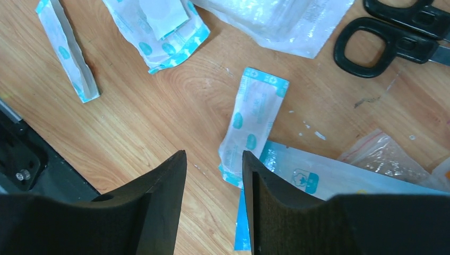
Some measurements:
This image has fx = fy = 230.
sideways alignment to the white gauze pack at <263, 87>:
Right by 0.034 meters
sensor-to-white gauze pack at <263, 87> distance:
0.159 meters
